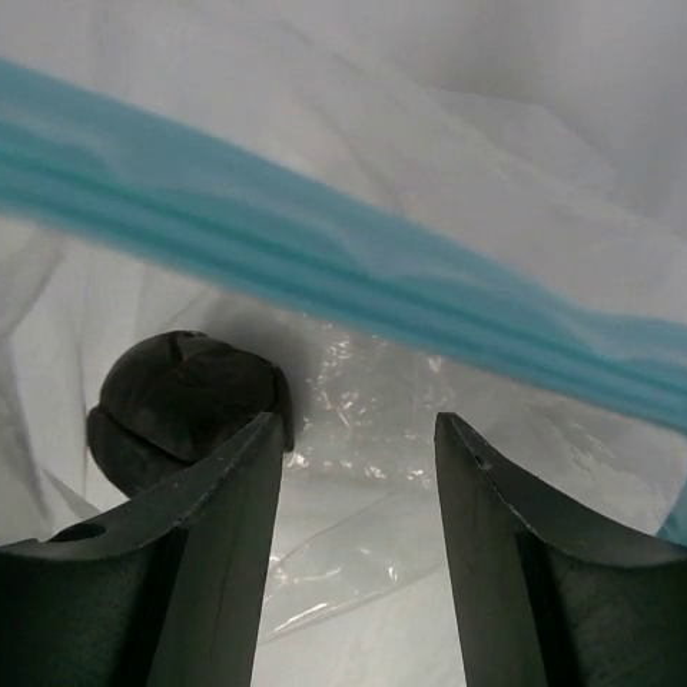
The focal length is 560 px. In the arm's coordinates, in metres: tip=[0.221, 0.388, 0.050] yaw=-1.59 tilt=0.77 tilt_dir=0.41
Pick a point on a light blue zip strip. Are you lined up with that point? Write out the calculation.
Light blue zip strip: pixel (15, 142)
Going straight down, the gripper lands at: (399, 393)
Error right in the picture ≈ -0.148 m
Error up in the picture ≈ 0.084 m
Picture right, in the arm's axes = (cos(yaw), sin(yaw)) = (cos(-1.59), sin(-1.59)) = (-0.019, -1.000)
Picture up, in the arm's axes = (-sin(yaw), cos(yaw)) = (1.000, -0.019)
Move = error right · picture right + error up · picture up = -0.148 · (-0.019, -1.000) + 0.084 · (1.000, -0.019) = (0.087, 0.146) m
Target = tip + move = (0.221, 0.388) + (0.087, 0.146) = (0.308, 0.534) m
Distance to move = √(0.087² + 0.146²) = 0.170 m
Lined up (within 0.02 m)? 0.170 ≥ 0.02, so no
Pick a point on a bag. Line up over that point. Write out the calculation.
Bag: pixel (291, 175)
Going straight down, the gripper lands at: (399, 393)
Error right in the picture ≈ -0.035 m
Error up in the picture ≈ 0.068 m
Picture right, in the arm's axes = (cos(yaw), sin(yaw)) = (cos(-1.59), sin(-1.59)) = (-0.019, -1.000)
Picture up, in the arm's axes = (-sin(yaw), cos(yaw)) = (1.000, -0.019)
Move = error right · picture right + error up · picture up = -0.035 · (-0.019, -1.000) + 0.068 · (1.000, -0.019) = (0.069, 0.034) m
Target = tip + move = (0.221, 0.388) + (0.069, 0.034) = (0.290, 0.422) m
Distance to move = √(0.069² + 0.034²) = 0.077 m
Lined up already (within 0.02 m)? 0.077 ≥ 0.02, so no
